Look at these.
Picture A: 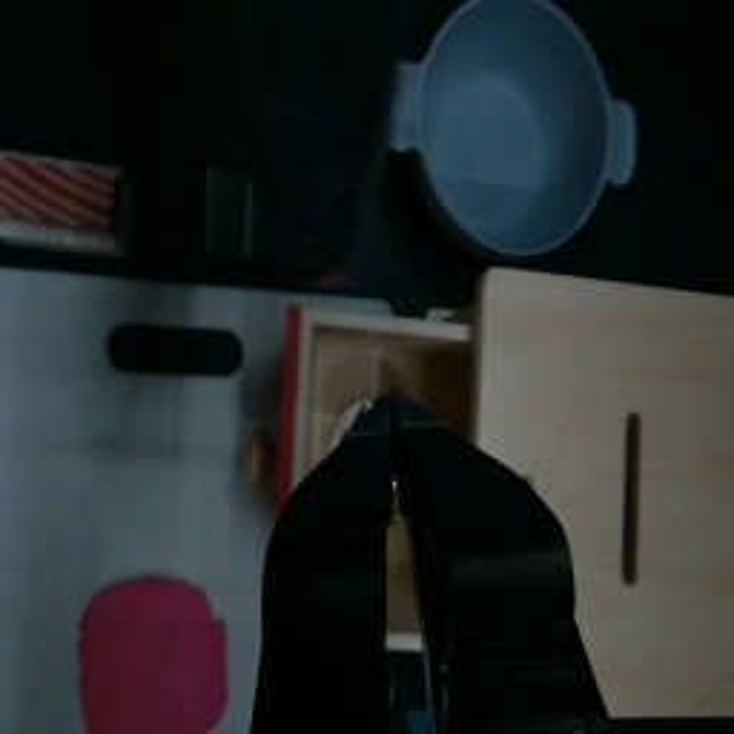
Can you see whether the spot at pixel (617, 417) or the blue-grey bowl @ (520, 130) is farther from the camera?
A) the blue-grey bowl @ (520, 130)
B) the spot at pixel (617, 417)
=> A) the blue-grey bowl @ (520, 130)
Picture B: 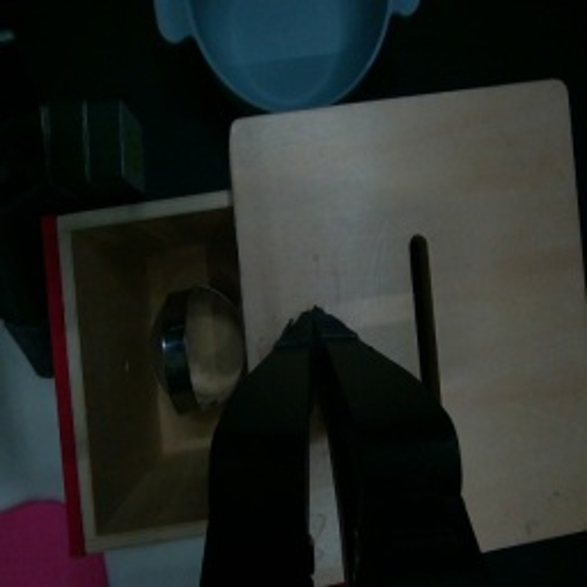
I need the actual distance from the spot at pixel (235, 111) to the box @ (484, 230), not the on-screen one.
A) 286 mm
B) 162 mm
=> B) 162 mm
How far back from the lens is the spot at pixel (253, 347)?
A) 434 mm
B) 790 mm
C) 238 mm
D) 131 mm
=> D) 131 mm
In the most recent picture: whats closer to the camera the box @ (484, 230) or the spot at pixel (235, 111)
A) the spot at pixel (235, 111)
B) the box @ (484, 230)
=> B) the box @ (484, 230)
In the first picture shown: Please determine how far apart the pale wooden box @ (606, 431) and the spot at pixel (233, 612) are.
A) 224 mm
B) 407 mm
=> A) 224 mm
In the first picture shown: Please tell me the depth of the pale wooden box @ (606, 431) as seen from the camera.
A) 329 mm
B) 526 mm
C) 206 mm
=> C) 206 mm
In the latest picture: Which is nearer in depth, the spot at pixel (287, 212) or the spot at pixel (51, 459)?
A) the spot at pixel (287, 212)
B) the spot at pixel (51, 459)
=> A) the spot at pixel (287, 212)
